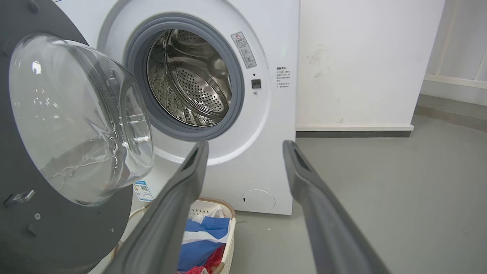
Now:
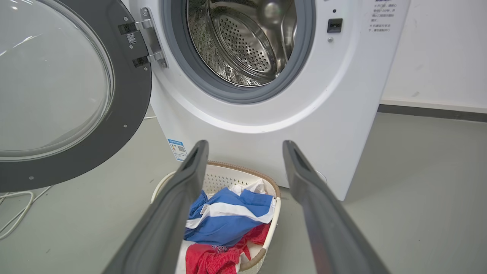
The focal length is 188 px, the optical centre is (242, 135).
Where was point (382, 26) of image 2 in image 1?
[284, 84]
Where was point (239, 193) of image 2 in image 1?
[200, 221]
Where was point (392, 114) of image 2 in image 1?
[325, 138]
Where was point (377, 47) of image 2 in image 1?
[284, 97]
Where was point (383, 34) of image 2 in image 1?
[286, 89]
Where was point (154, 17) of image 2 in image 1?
[118, 76]
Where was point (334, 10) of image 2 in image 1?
[254, 74]
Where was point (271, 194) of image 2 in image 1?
[228, 217]
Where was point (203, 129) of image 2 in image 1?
[165, 166]
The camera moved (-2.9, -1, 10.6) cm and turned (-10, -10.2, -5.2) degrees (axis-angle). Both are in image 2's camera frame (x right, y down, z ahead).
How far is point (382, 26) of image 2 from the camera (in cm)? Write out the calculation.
In image 1: (284, 84)
Lens distortion: too large to triangulate
Depth ≈ 27.4 cm
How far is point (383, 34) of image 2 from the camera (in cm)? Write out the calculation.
In image 1: (286, 89)
Lens distortion: too large to triangulate
Depth ≈ 28.0 cm
